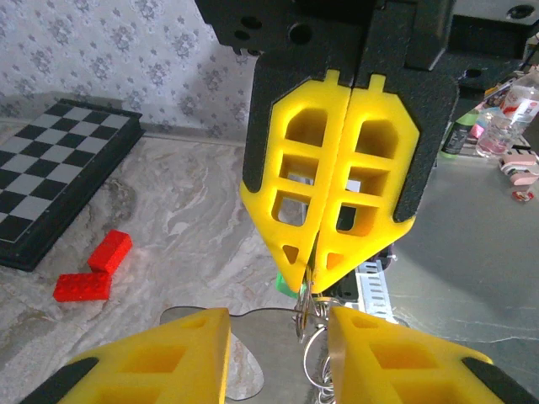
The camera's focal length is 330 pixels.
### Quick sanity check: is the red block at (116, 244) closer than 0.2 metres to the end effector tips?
No

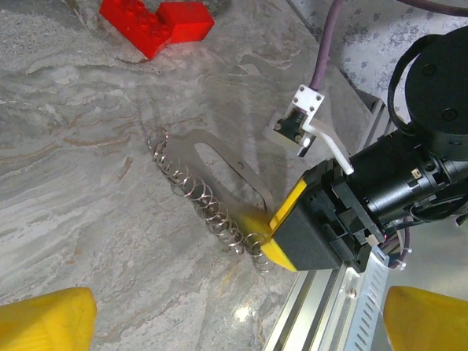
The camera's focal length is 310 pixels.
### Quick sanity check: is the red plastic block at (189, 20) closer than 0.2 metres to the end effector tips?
No

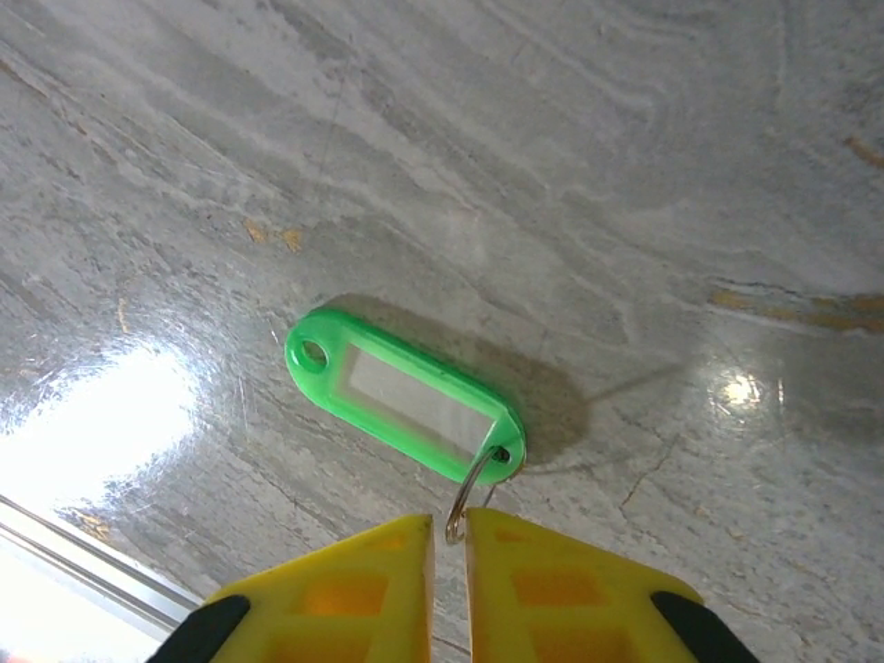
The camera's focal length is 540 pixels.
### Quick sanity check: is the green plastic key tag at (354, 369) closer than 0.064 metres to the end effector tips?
Yes

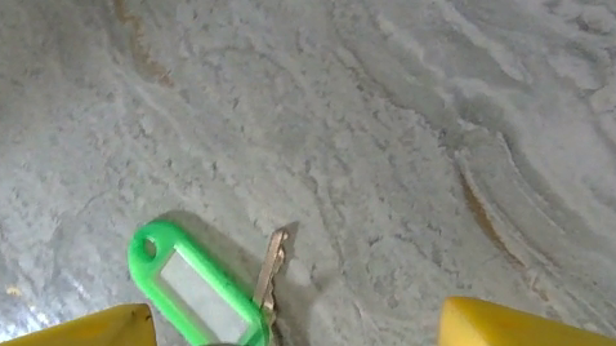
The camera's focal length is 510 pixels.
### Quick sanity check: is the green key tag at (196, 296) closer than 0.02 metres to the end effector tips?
No

